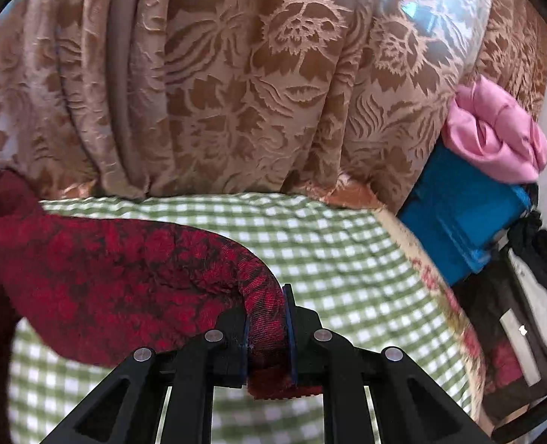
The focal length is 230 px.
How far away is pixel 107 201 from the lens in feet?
0.962

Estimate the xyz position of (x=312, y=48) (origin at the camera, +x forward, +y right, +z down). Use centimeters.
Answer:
(24.4, 5.3, -23.2)

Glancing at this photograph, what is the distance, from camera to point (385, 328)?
10.34 inches

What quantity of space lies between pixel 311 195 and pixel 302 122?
0.156 metres

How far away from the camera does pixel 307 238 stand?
0.361 meters

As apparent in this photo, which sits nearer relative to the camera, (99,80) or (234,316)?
(234,316)

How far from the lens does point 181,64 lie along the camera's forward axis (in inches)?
8.36

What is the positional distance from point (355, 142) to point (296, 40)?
8.70 inches

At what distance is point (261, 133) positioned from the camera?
13.91 inches

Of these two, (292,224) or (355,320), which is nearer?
(355,320)

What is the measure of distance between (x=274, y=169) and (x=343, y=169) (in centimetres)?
15.0

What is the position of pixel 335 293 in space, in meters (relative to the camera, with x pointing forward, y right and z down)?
(0.293, 0.083, 0.094)

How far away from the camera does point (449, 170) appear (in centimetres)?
39.8

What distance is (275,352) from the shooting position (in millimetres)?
80

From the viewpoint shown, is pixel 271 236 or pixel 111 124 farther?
pixel 271 236

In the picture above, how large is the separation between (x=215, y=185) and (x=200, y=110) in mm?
156

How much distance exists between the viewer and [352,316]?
0.884 feet

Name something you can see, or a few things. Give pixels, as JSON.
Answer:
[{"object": "red garment", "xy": [117, 277]}]
